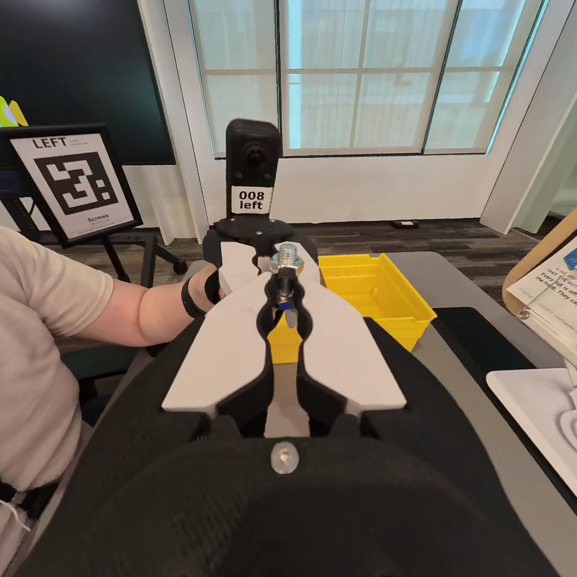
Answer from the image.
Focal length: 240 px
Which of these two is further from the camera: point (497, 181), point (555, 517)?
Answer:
Point (497, 181).
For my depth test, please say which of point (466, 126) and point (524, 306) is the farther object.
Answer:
Point (466, 126).
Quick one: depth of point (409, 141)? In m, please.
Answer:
2.59 m.
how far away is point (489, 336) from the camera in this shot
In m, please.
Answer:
0.47 m.
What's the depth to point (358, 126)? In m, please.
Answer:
2.49 m.
